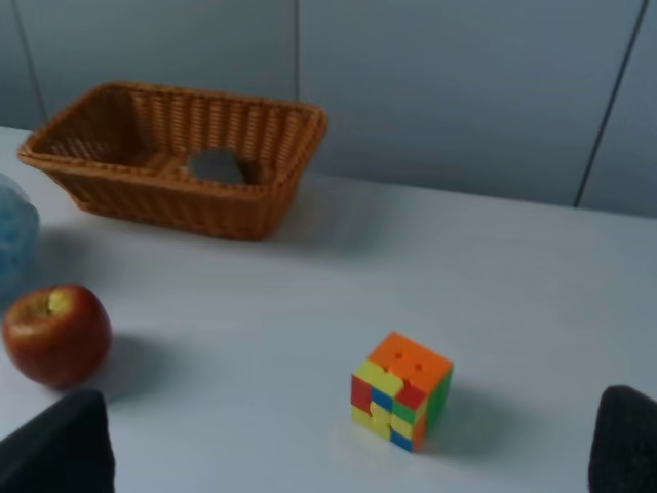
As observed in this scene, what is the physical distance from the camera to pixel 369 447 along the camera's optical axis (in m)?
0.466

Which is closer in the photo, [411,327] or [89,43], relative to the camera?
[411,327]

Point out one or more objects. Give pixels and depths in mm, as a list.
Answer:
- puzzle cube (400,390): 433 mm

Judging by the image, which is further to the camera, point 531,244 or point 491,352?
point 531,244

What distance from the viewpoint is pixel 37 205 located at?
2.304ft

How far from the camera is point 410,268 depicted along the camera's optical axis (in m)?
0.621

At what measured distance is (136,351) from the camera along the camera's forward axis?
53.9cm

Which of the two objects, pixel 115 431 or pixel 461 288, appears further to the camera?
pixel 461 288

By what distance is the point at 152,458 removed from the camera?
46.0 cm

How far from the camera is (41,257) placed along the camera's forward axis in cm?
63.5

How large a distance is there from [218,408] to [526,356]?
263 millimetres

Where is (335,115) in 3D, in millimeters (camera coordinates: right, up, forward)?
(12, 180, 823)

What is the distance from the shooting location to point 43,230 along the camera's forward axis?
0.668m

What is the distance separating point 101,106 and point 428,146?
411 millimetres

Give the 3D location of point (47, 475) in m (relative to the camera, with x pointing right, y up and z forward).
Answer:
(-0.041, -0.033, 0.092)

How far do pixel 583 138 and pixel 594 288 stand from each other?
0.802 feet

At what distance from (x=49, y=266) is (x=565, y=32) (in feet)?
1.977

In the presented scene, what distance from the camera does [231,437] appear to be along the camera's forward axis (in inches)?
18.64
